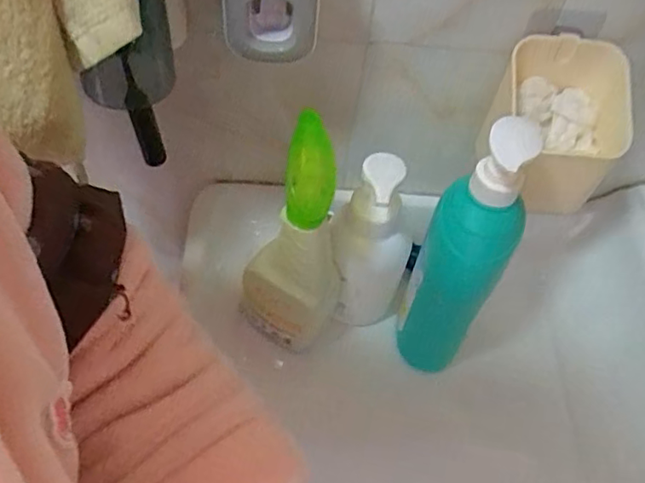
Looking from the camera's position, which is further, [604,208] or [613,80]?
[604,208]

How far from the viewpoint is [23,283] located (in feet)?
0.710

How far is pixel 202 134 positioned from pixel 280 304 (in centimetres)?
20.5

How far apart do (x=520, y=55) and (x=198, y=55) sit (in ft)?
0.924

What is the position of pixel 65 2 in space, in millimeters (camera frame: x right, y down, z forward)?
(-145, -135, 325)

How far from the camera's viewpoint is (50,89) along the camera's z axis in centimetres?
35.4

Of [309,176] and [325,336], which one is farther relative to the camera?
[325,336]

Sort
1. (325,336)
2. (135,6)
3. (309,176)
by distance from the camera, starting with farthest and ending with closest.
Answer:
(325,336), (309,176), (135,6)

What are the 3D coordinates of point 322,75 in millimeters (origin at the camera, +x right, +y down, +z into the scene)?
(0, -155, 546)

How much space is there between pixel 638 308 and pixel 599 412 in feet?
0.358

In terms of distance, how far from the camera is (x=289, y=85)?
55.5 centimetres

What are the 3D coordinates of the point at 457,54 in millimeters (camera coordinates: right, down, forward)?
(119, -166, 524)

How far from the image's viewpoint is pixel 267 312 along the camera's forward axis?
561 millimetres

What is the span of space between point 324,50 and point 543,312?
0.349m

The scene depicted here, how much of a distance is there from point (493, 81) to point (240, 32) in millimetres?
236

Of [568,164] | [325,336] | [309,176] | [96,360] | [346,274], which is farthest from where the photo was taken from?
[325,336]

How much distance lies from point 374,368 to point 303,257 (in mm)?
200

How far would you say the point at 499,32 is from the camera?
0.501m

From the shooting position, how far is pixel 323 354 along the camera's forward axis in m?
0.604

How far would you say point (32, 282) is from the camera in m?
0.220

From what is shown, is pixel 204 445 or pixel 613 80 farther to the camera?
pixel 613 80

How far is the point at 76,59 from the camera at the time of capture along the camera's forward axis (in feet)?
1.183

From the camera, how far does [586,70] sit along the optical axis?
19.99 inches
